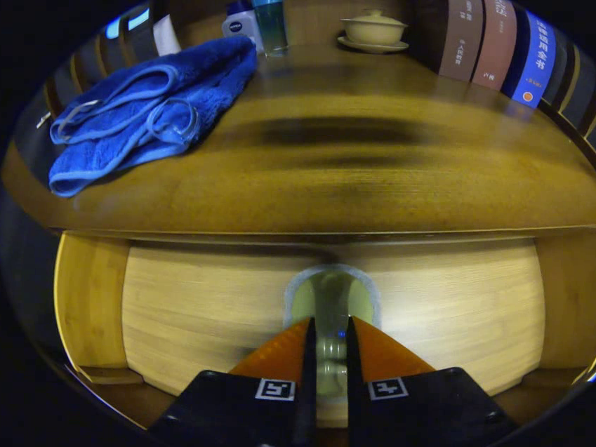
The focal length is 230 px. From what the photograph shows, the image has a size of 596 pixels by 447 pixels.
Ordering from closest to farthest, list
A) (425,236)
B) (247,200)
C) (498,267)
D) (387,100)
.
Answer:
(425,236)
(247,200)
(387,100)
(498,267)

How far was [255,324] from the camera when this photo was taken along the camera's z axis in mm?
175

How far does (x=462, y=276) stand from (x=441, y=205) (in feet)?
0.450

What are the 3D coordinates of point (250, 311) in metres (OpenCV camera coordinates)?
(-0.043, 0.085, 0.180)

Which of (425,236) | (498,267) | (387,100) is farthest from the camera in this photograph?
(498,267)

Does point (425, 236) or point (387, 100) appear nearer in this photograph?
point (425, 236)

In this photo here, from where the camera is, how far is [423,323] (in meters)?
0.149

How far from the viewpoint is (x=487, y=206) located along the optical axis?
0.070 meters

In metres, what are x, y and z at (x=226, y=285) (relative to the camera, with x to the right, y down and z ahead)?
(-0.066, 0.062, 0.193)

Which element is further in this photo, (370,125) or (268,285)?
(268,285)

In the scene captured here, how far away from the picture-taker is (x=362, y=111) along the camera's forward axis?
0.111 metres

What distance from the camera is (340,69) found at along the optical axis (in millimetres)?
150

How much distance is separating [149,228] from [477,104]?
0.227 m

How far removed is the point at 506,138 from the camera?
8.7cm

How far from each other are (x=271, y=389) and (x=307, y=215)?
0.241ft

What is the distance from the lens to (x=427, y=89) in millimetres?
121

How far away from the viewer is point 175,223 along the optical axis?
3.69 inches

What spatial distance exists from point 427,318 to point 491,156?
14.8cm

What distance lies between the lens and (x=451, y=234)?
0.070 metres

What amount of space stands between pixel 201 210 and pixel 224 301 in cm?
12.8

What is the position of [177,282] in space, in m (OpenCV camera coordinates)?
(-0.123, 0.065, 0.200)

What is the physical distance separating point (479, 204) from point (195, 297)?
22.7cm
